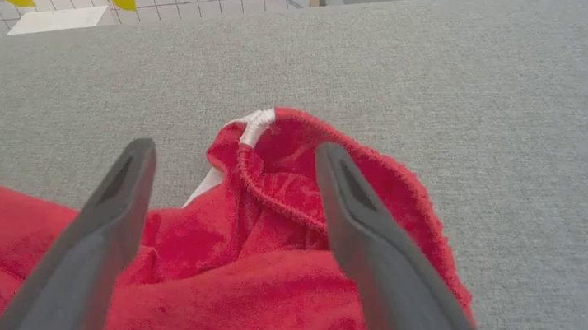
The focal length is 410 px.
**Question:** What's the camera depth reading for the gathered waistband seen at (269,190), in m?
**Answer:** Along the camera's viewing axis, the gathered waistband seen at (269,190) is 0.194 meters out.

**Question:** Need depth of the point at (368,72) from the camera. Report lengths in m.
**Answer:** The camera is separated from the point at (368,72) by 0.291 meters.

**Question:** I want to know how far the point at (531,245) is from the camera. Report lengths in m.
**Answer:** Looking through the camera, the point at (531,245) is about 0.204 meters away.

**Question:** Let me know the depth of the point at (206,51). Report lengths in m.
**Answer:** The scene depth at the point at (206,51) is 0.323 meters.

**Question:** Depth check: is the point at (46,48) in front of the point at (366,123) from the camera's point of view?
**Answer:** No

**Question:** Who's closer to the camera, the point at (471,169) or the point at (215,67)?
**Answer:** Between the point at (471,169) and the point at (215,67), the lens is nearest to the point at (471,169).

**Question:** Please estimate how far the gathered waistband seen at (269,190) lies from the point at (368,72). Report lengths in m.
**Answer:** From the gathered waistband seen at (269,190) to the point at (368,72) it is 0.139 meters.

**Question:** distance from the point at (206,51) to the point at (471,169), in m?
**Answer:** The point at (471,169) lies at a distance from the point at (206,51) of about 0.209 meters.

